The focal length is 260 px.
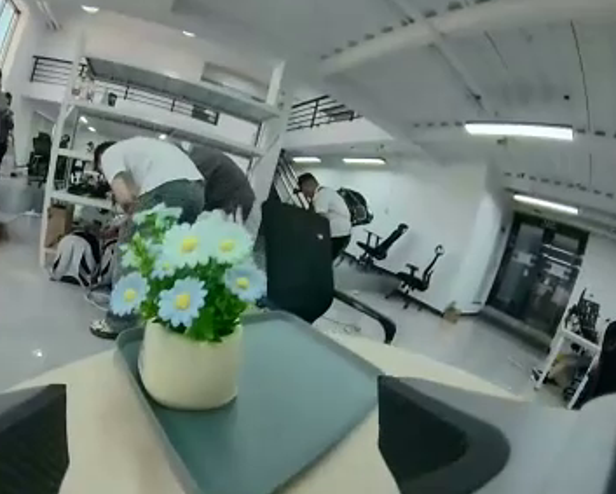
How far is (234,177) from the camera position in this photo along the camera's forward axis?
1.94 meters

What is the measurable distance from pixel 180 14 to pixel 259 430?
3333 millimetres

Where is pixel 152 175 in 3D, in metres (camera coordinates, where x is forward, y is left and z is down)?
(1.048, 0.701, -0.346)

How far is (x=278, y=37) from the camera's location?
2593 mm

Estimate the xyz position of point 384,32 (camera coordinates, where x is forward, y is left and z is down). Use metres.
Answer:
(2.206, -0.861, -2.018)

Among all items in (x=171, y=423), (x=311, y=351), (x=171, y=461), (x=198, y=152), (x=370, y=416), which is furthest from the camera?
(x=198, y=152)

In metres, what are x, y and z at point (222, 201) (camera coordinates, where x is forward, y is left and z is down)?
(1.925, 0.642, -0.357)

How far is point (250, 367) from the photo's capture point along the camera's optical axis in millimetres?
317

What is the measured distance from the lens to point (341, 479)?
0.672 feet

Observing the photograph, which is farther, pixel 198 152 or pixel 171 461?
pixel 198 152

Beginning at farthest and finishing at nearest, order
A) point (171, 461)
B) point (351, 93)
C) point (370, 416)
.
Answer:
point (351, 93) → point (370, 416) → point (171, 461)

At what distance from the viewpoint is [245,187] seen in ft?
6.60

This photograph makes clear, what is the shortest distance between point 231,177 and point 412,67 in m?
2.41

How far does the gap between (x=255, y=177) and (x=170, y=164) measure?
1.79 m

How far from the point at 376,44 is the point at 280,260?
8.512 ft

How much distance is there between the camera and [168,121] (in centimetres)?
186.0

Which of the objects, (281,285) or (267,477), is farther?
(281,285)

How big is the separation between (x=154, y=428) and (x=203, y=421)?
0.164 feet

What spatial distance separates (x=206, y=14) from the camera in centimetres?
210.7

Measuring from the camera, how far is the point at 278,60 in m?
2.70

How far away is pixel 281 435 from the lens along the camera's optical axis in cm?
22.5

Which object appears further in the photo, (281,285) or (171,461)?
(281,285)

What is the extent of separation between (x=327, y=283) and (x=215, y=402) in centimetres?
100.2
